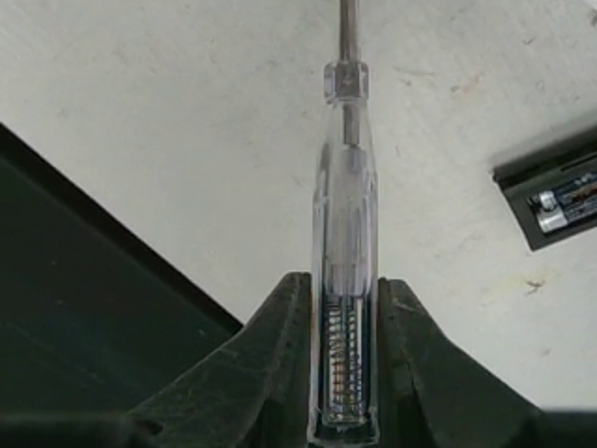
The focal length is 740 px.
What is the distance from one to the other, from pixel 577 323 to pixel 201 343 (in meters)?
0.16

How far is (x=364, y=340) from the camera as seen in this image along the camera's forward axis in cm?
13.2

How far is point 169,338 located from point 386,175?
11.9 centimetres

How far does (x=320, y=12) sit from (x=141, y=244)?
0.11m

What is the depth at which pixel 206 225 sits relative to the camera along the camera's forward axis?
0.26 m

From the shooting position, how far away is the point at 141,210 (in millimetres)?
258

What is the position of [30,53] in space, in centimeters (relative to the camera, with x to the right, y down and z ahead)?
(-7.6, -4.9, 21.5)

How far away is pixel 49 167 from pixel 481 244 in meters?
0.15

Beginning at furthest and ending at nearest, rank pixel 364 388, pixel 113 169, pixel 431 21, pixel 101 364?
pixel 101 364 → pixel 113 169 → pixel 431 21 → pixel 364 388

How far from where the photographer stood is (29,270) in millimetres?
277

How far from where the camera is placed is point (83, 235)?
26.6cm

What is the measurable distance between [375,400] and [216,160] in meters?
0.14

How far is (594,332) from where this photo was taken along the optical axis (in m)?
0.31

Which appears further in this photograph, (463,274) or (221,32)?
(463,274)

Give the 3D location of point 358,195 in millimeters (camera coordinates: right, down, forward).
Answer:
(11, -5, 139)

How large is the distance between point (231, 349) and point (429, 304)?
0.20 m

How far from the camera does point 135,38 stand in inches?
8.35

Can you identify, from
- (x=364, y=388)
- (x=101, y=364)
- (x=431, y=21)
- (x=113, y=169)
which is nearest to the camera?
(x=364, y=388)

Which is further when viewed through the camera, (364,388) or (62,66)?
(62,66)

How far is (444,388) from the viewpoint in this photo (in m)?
0.09

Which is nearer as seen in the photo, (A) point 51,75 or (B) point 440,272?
(A) point 51,75

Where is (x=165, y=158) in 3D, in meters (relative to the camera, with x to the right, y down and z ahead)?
(-0.043, -0.021, 0.242)

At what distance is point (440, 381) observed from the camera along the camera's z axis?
0.09 meters
